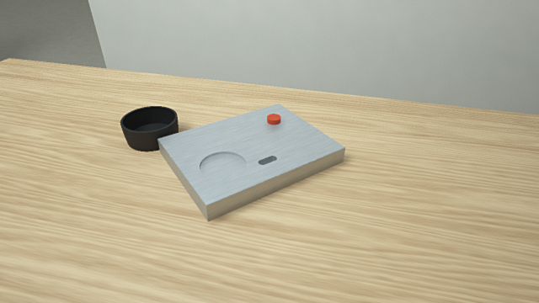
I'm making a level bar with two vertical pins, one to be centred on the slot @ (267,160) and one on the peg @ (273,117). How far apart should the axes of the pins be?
3 inches.
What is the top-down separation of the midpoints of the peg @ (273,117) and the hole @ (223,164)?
4 inches.
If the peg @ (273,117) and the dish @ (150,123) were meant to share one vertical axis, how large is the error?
6 inches.
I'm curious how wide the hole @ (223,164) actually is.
2 inches.
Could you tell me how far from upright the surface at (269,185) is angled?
0°.
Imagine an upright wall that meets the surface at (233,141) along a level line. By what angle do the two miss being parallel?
90°.
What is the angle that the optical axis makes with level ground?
35°.
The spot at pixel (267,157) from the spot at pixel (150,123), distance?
8 inches.
